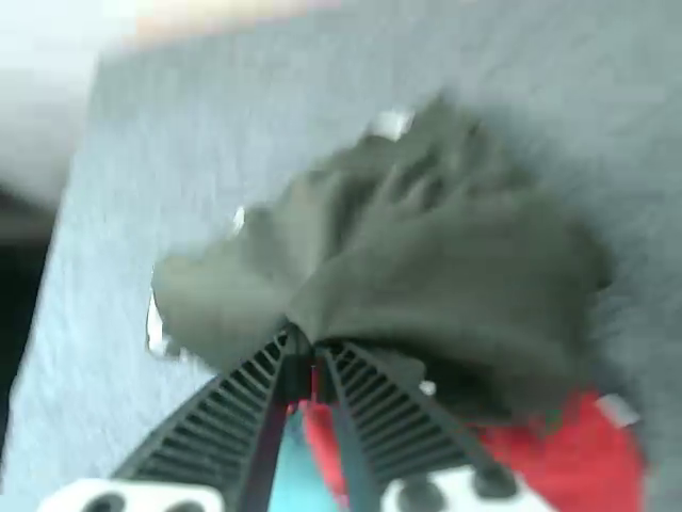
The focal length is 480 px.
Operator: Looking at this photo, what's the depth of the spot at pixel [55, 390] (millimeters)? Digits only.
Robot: 372
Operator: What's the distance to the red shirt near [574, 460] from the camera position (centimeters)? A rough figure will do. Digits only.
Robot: 20
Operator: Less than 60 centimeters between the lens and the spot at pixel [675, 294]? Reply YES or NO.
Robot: YES.
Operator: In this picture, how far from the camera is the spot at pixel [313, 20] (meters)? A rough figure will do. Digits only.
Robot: 0.37
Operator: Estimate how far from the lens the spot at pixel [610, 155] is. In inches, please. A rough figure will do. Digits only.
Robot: 11
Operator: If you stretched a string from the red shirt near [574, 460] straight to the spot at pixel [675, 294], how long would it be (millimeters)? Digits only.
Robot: 107
